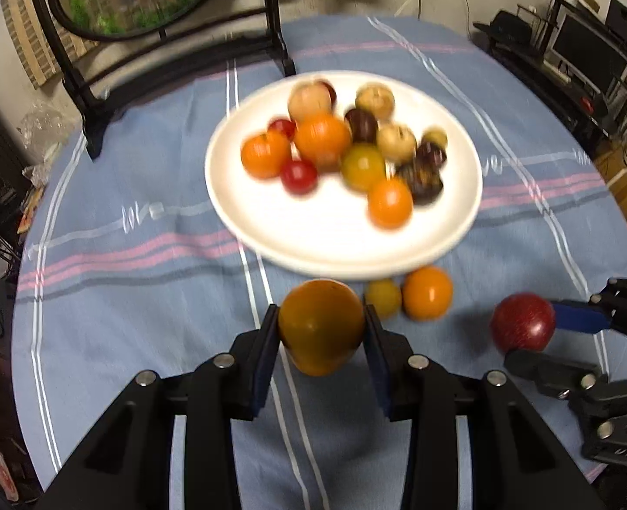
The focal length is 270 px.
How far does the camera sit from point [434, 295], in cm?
Roughly 16.4 centimetres
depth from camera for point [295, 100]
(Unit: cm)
Roughly 22.1 centimetres
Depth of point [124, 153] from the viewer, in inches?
Roughly 11.2 inches
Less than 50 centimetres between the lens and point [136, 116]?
Yes
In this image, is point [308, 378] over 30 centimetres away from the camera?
No
